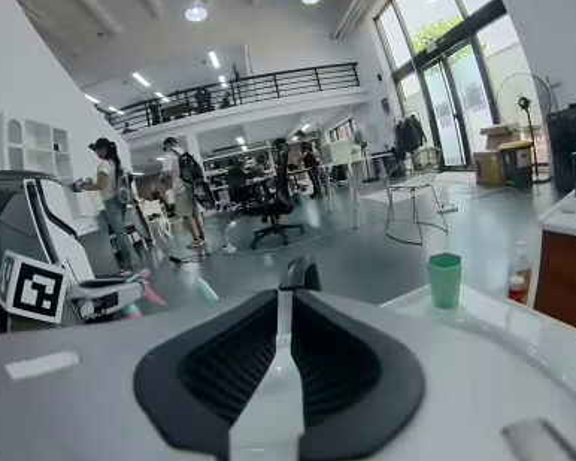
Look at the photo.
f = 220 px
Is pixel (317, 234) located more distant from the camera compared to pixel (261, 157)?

No.

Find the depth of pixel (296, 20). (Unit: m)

Around 4.40m.

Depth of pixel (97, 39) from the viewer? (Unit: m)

Maybe 3.54m.

